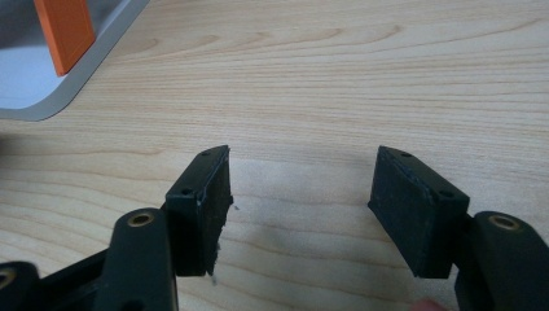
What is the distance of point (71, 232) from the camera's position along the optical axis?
137 mm

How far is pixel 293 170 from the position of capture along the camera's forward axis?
0.427 feet

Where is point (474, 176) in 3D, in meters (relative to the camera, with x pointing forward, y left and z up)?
(0.112, -0.080, -0.009)

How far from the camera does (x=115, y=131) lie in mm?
169

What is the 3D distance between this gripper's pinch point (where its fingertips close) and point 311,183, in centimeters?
1.6

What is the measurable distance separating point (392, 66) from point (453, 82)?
0.030 m

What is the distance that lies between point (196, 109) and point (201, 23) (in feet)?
0.285

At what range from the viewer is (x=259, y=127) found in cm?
14.7

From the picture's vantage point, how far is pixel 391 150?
90 mm

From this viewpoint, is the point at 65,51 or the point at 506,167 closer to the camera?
the point at 506,167

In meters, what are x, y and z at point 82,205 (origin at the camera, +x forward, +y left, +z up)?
(0.144, 0.099, -0.026)

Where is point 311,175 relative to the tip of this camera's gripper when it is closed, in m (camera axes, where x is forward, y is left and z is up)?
(0.015, -0.008, -0.003)

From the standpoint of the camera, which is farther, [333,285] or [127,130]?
[127,130]

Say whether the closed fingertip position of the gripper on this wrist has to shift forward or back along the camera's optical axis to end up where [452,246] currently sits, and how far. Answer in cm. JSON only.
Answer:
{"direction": "back", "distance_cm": 4.3}

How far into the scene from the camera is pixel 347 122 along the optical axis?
13.8cm

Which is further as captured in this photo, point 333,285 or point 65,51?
point 65,51

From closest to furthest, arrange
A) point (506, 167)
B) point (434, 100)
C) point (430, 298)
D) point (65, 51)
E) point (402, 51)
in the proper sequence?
point (430, 298)
point (506, 167)
point (434, 100)
point (402, 51)
point (65, 51)

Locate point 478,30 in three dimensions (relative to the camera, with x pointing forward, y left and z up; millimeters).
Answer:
(153, -112, 68)

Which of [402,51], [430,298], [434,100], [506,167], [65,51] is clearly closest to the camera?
[430,298]

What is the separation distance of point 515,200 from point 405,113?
55mm

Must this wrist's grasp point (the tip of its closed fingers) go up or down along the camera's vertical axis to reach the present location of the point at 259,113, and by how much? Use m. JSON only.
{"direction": "up", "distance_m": 0.029}

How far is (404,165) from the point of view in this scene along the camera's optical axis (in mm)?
81

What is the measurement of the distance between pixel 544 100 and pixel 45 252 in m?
0.240

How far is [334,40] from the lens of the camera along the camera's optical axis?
17.2 centimetres

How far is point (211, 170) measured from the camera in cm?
8.2

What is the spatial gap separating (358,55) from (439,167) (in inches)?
3.12

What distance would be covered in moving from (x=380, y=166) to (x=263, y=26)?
0.471 ft
